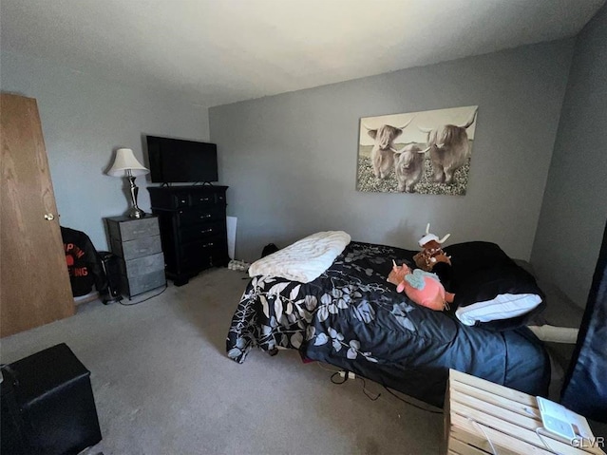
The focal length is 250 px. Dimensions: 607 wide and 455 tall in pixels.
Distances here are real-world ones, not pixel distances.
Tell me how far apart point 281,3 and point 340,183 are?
1.67 metres

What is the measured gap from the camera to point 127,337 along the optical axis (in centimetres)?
204

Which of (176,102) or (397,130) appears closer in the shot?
(397,130)

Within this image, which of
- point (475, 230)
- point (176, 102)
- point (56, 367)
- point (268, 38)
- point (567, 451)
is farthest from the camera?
point (176, 102)

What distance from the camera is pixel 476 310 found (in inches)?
48.9

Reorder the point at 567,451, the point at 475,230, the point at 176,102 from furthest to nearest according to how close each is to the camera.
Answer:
the point at 176,102, the point at 475,230, the point at 567,451

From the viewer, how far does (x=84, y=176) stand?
2.57m

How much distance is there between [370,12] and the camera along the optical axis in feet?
4.86

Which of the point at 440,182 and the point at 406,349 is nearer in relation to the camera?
the point at 406,349

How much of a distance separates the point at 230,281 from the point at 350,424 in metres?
2.15

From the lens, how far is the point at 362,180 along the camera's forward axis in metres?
2.60

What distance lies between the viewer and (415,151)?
7.55 feet

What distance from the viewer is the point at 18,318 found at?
82.0 inches

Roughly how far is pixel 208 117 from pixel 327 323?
3480mm

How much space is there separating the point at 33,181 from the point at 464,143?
3631mm

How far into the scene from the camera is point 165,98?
3136 millimetres

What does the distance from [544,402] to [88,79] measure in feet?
13.6

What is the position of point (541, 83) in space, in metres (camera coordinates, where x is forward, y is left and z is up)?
(1.82, -1.77, 1.07)

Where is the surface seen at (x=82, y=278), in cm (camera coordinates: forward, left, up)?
(245, 220, -51)

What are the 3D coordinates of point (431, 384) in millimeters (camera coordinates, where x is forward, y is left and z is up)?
(1301, -680, -829)

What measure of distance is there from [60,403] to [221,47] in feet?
7.71

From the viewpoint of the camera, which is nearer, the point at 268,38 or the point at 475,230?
the point at 268,38

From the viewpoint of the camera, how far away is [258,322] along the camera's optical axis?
5.65 feet
